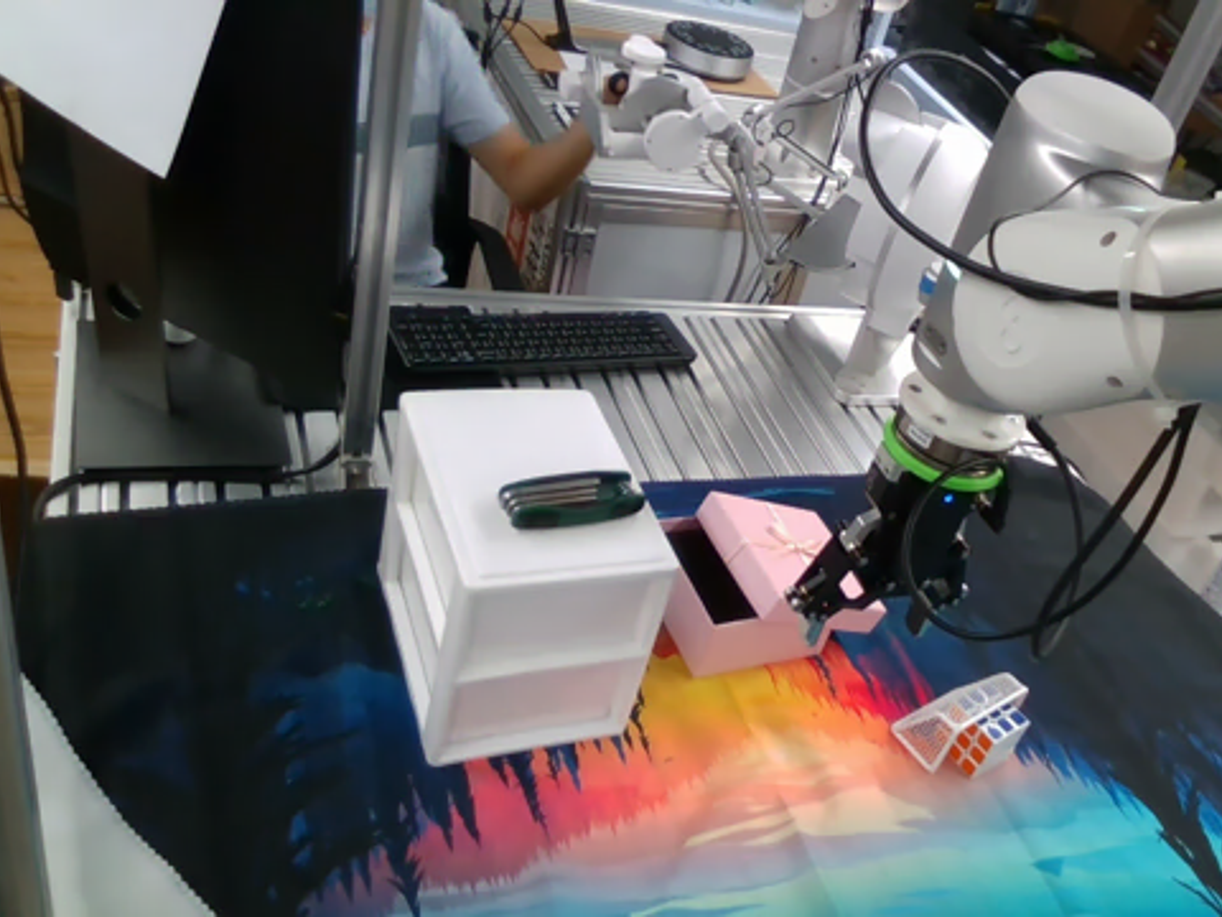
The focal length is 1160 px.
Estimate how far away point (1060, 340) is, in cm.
53.1
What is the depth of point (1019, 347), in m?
0.549
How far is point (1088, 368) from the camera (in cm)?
52.6
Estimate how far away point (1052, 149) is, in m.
0.641
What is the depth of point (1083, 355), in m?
0.525
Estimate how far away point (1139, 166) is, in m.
0.612
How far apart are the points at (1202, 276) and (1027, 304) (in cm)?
8.8
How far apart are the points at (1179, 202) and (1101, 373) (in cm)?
13.5
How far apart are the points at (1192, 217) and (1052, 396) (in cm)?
10.2
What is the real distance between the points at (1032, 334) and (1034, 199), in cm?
14.5
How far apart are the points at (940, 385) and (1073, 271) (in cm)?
22.8
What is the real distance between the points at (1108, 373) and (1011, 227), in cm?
8.6
